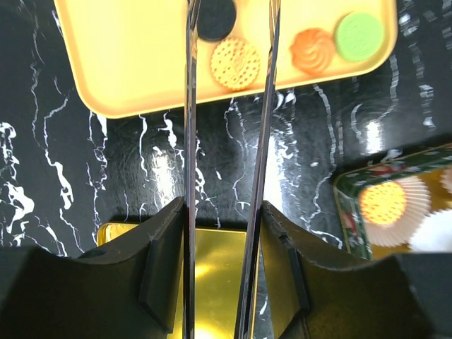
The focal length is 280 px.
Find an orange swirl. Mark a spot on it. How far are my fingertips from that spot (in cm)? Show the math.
Where the fingertips would meet: pixel (223, 207), depth ≈ 14.9 cm
Orange swirl: pixel (312, 51), depth ≈ 25.6 cm
Ahead = object depth - fingertip depth = 25.6 - 14.9 = 10.7 cm
Right of the fingertips ≈ 8.2 cm
Down from the fingertips ≈ -13.2 cm
Total distance = sqrt(ahead^2 + right^2 + down^2) = sqrt(10.7^2 + 8.2^2 + (-13.2)^2) = 18.9 cm
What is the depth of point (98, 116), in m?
0.283
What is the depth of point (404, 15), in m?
0.264
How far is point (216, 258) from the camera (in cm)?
30.8
